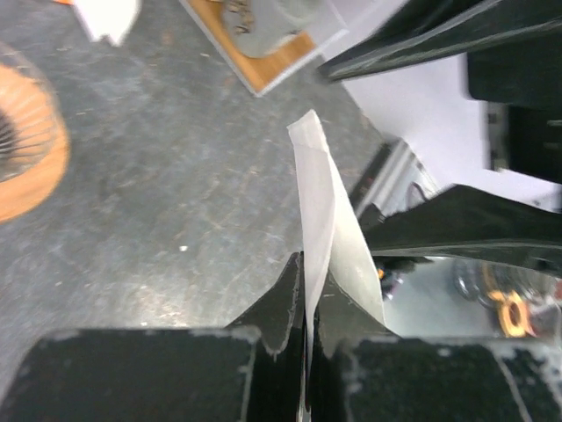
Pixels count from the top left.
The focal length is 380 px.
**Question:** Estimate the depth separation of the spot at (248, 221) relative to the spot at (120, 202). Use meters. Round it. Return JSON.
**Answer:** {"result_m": 0.10}

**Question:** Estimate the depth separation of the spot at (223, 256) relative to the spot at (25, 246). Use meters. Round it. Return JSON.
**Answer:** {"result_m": 0.12}

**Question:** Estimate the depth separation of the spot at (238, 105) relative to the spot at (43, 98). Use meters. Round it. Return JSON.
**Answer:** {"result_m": 0.29}

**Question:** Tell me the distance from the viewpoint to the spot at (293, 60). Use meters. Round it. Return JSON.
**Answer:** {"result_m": 0.66}

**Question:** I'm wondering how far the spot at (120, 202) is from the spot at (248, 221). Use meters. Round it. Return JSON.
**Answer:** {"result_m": 0.17}

